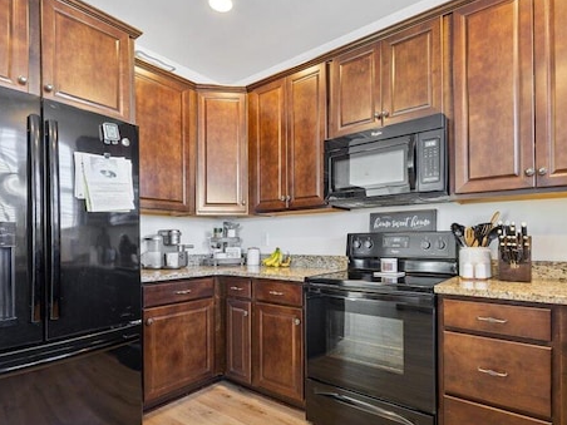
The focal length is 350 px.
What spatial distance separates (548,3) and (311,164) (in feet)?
4.99

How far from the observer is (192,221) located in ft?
10.5

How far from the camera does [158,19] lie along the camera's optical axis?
2579mm

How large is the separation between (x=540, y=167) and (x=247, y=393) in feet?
7.64

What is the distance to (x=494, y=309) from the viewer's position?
1.52 m

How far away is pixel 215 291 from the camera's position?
8.61 feet

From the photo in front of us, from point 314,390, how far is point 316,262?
1.05 metres

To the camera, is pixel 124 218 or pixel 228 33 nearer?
pixel 124 218

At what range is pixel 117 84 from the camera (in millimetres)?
2101

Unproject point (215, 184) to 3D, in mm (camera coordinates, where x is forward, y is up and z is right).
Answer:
(2942, 221, -564)

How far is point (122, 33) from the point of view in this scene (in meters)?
2.14

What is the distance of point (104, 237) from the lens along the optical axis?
70.8 inches

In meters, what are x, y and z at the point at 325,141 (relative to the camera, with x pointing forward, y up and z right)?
(2.49, 0.49, 0.30)

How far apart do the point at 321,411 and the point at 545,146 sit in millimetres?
1880

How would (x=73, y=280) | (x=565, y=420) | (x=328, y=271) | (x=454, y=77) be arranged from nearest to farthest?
(x=565, y=420), (x=73, y=280), (x=454, y=77), (x=328, y=271)

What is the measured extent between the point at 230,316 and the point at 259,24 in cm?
215

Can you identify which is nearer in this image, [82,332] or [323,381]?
[82,332]

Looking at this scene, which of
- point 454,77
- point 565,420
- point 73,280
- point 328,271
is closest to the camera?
point 565,420

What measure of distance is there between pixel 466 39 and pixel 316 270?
177 cm

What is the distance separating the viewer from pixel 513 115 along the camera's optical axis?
5.91 ft

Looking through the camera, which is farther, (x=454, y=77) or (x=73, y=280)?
(x=454, y=77)

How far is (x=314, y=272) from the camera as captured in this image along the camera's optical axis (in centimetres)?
251

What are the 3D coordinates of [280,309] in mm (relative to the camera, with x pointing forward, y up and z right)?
(2331, -655, -19)
